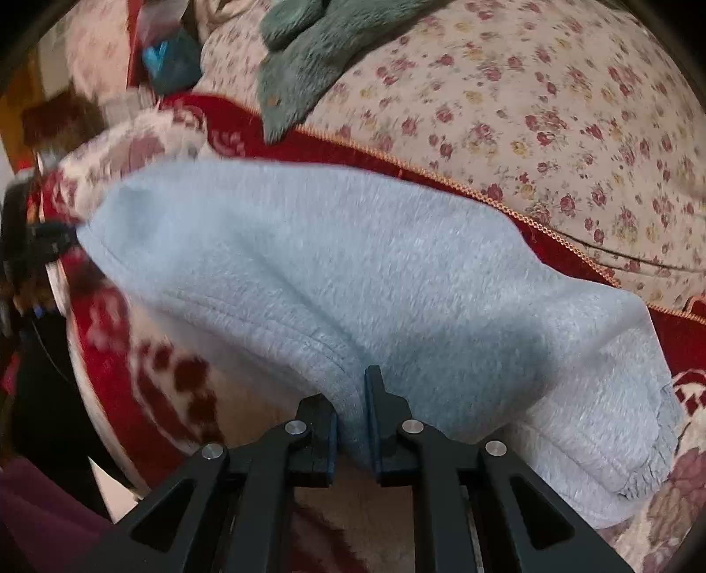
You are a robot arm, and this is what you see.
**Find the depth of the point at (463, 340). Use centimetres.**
Roughly 14.5 centimetres.

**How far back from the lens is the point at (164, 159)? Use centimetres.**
Roughly 38.3 centimetres.

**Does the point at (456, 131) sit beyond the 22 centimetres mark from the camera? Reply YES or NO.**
YES.

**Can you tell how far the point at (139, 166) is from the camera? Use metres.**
Roughly 0.352 metres.

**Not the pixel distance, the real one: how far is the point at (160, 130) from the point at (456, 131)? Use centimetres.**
Roughly 57.1 centimetres.

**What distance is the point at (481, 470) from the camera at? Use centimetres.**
Roughly 5.8 centimetres.

